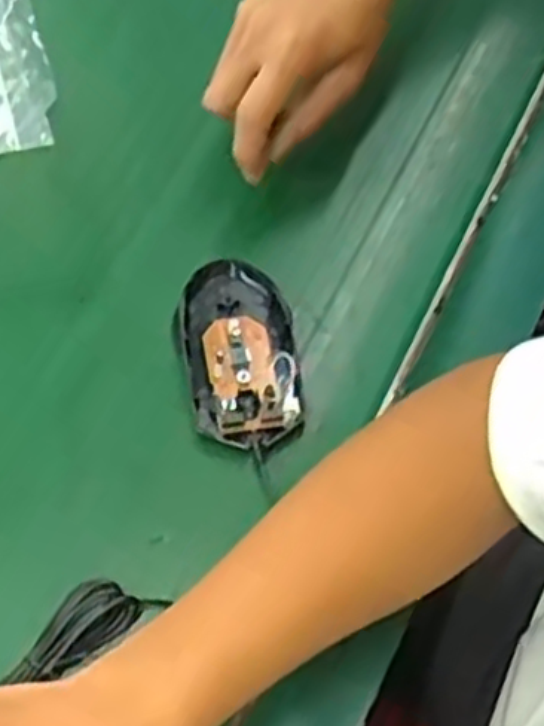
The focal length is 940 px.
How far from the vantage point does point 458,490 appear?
392 millimetres

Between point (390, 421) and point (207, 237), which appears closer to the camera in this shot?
point (390, 421)

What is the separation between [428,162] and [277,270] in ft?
0.392

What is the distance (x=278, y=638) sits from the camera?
358mm

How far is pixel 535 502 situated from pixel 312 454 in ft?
0.488

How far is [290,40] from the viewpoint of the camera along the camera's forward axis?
0.525 m

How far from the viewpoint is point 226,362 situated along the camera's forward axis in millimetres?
516

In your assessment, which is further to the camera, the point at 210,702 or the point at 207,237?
the point at 207,237

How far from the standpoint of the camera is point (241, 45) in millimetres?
532

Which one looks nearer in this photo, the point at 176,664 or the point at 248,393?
the point at 176,664

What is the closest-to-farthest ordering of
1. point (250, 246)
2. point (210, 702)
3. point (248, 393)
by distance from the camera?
point (210, 702) < point (248, 393) < point (250, 246)

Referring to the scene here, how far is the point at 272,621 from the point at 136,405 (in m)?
0.346

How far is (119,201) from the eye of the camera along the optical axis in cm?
60.7

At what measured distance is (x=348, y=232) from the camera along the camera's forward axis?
587 millimetres

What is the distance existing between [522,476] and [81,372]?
37.7cm

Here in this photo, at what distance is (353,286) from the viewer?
556 millimetres

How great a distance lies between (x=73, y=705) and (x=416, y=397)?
18.8cm

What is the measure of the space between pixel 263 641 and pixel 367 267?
27.2 centimetres

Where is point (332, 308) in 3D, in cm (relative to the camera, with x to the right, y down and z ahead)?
(3.4, -3.0, 55.1)

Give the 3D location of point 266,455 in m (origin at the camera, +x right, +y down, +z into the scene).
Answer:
(-0.003, 0.050, 0.496)

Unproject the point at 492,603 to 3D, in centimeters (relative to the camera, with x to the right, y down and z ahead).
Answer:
(13.9, 15.2, 59.4)

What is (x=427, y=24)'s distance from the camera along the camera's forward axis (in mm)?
1098

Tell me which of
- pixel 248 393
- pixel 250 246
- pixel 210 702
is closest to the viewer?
pixel 210 702
